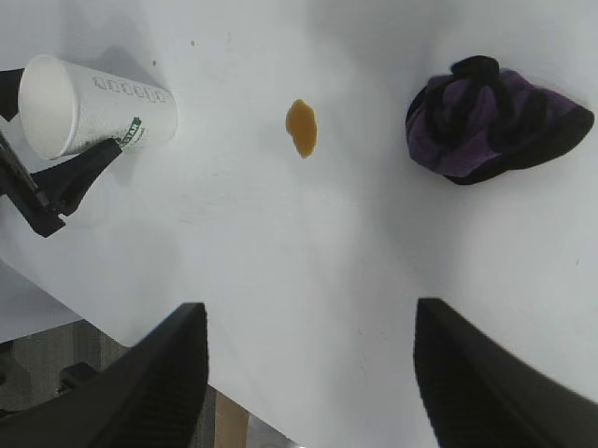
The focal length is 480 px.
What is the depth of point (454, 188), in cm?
31.2
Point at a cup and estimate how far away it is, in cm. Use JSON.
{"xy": [94, 106], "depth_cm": 36.3}
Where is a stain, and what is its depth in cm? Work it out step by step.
Position in the image: (301, 127)
Endpoints: (301, 99), (301, 157)
Span in the image = 157 - 99 = 58 px
Real span: about 4.5 cm
Depth = focal length * real span / span in the image = 480 * 4.5 / 58 = 37.2 cm
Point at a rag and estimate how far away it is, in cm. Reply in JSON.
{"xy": [495, 122], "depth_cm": 25.2}
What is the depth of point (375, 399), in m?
0.354
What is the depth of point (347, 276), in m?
0.362
